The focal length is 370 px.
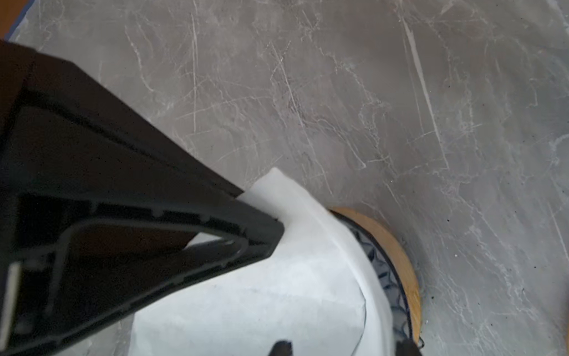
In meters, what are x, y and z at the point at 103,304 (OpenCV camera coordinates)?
(-0.048, 0.032, 0.117)

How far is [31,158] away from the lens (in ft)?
0.265

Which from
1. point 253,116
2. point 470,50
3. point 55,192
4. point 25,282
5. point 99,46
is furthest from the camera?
point 99,46

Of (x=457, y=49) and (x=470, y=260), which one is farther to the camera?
(x=457, y=49)

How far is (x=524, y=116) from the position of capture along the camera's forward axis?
27.1 cm

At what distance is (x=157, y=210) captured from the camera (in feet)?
0.333

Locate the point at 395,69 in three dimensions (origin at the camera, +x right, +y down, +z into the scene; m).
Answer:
(0.100, -0.091, 0.316)

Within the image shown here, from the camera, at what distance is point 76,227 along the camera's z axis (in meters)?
0.090

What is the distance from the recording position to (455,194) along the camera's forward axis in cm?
28.5

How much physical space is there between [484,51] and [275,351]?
29.6 centimetres

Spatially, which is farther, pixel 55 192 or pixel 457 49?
pixel 457 49

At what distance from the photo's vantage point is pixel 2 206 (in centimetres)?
7.8

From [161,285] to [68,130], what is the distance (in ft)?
0.169

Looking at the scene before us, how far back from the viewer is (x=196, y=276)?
130mm

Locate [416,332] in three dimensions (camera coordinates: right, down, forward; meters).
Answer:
(0.072, 0.077, 0.196)

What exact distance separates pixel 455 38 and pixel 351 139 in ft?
0.406

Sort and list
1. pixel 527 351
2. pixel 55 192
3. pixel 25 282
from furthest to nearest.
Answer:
pixel 527 351 → pixel 25 282 → pixel 55 192

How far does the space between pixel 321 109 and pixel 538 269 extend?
21.4cm

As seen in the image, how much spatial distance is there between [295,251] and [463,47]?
25.4 centimetres

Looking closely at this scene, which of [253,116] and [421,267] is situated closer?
[421,267]

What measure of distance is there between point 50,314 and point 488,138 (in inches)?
11.36

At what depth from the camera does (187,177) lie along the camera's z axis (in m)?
0.110

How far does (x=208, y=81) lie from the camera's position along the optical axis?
0.382 metres
